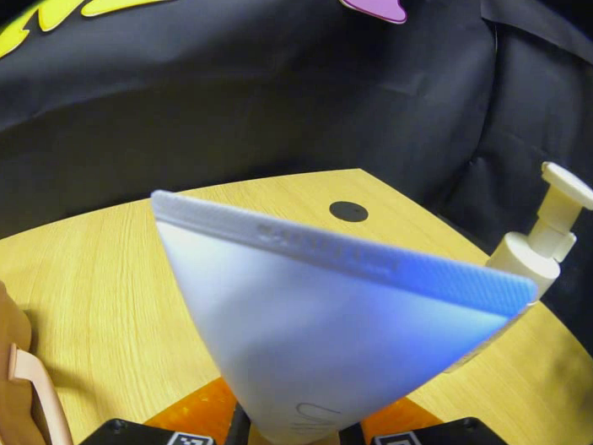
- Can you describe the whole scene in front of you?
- I'm holding a white squeeze tube that looks blue toward one side, with its flat crimped end pointing up and away from my orange and black gripper. Behind it is a light wooden table with a white pump-top bottle on the right and a tan object with a handle at the left edge. Dark sheeting with some yellow and purple shapes on it covers the background.
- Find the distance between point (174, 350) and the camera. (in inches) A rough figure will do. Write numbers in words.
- Six inches.
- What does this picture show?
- It shows a pale squeeze tube held up close by my gripper over a light wooden table, with a pump bottle to the right and a dark backdrop behind.
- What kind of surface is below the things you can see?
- It's a light wood-grain tabletop with a round black spot near its far edge.
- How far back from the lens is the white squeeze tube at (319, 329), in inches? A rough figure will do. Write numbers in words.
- Two inches.
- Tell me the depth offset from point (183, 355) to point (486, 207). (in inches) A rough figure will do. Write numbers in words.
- Sixteen inches.
